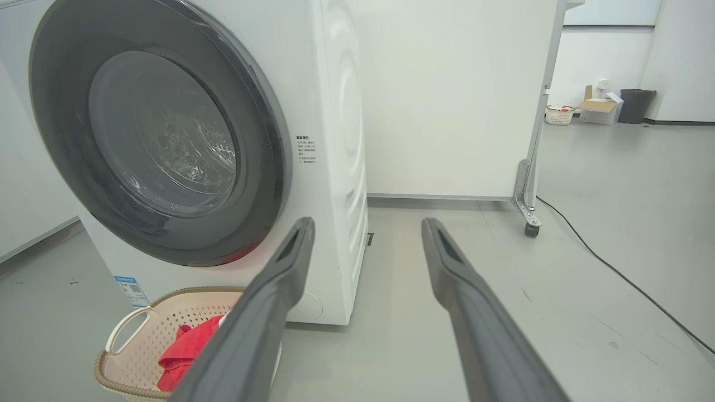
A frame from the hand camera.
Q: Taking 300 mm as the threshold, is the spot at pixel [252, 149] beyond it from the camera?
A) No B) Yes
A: B
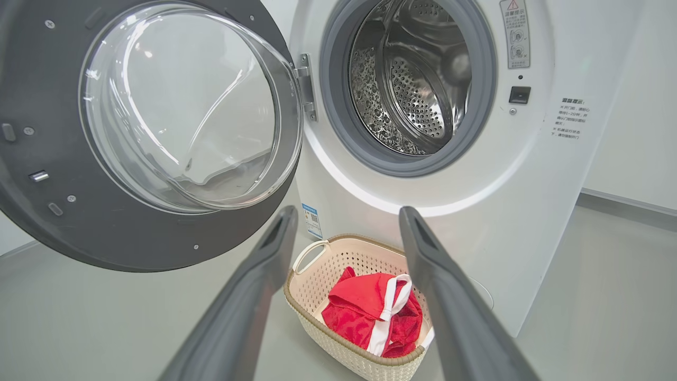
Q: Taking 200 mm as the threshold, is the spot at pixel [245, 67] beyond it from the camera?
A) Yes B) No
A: A
